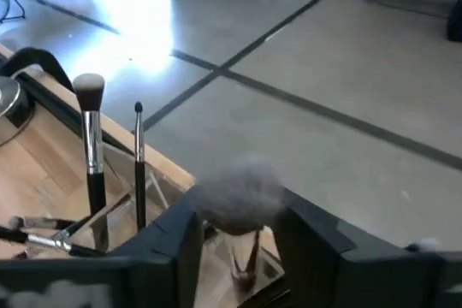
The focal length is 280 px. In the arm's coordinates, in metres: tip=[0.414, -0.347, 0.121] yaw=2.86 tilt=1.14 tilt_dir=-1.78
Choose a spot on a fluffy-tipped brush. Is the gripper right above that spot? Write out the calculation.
Fluffy-tipped brush: at (244, 210)
Spot straight below the gripper: (256, 296)
Gap right in the picture ~ 0.001 m
Gap up in the picture ~ -0.019 m (measured in the arm's xy plane; from this camera angle, the point appears above the landing spot)
Picture right, in the arm's axes = (cos(yaw), sin(yaw)) = (cos(2.86), sin(2.86)) = (-0.961, 0.278)
Picture up, in the arm's axes = (-sin(yaw), cos(yaw)) = (-0.278, -0.961)
Move = gap right * picture right + gap up * picture up = 0.001 * (-0.961, 0.278) + (-0.019) * (-0.278, -0.961) = (0.004, 0.019) m
Goal = tip + move = (0.414, -0.347) + (0.004, 0.019) = (0.418, -0.328) m
Length of the move = sqrt(0.004**2 + 0.019**2) = 0.019 m
Lined up (within 0.02 m)? 0.019 < 0.02, so yes
